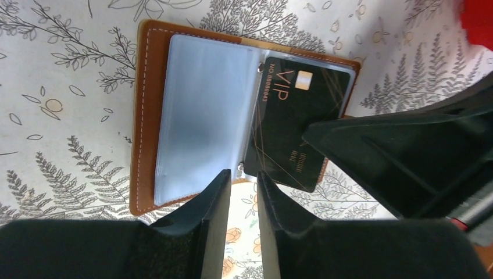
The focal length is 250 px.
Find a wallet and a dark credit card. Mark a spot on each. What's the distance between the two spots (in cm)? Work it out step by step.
Wallet: pixel (228, 102), depth: about 16.3 cm
Dark credit card: pixel (303, 88), depth: about 15.9 cm
Offset in the image plane: about 4.9 cm
Depth offset = 16.3 - 15.9 = 0.4 cm
Distance = sqrt(offset in the image plane^2 + depth offset^2) = sqrt(4.9^2 + 0.4^2) = 4.9 cm
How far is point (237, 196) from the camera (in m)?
0.20
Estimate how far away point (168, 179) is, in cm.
17.0
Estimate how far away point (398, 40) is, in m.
0.20
